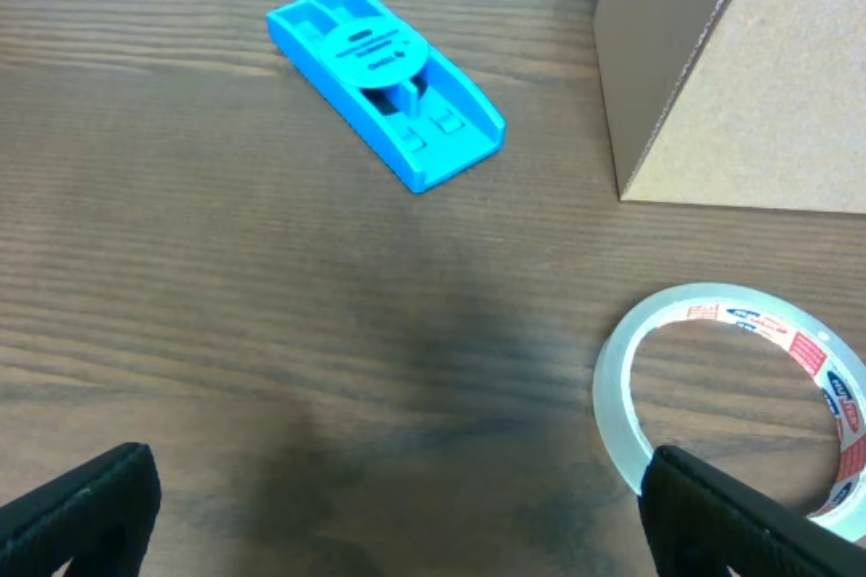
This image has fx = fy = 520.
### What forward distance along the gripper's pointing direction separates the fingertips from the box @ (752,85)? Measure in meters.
The box @ (752,85): 0.115 m.

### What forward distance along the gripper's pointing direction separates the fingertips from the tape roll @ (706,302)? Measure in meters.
The tape roll @ (706,302): 0.103 m.

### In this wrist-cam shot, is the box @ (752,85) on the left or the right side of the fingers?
Confirmed: right.

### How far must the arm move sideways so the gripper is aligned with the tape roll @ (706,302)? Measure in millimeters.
Close to 118 mm right.

